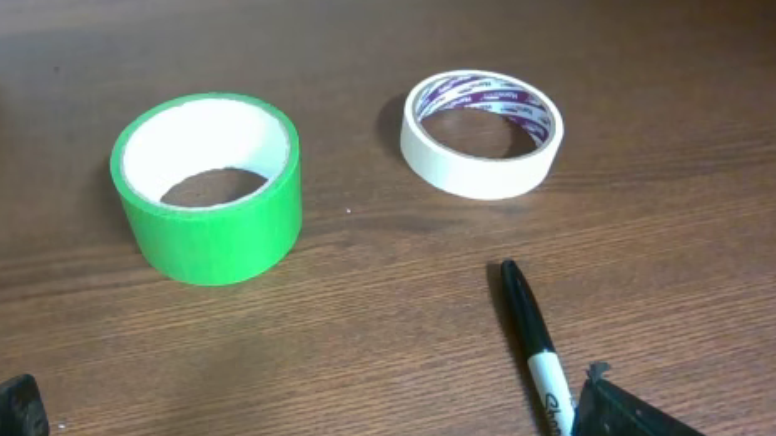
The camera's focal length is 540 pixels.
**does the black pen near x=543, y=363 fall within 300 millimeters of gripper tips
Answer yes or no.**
Yes

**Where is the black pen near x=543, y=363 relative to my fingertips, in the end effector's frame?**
Right: 96 millimeters, down: 82 millimeters and forward: 106 millimeters

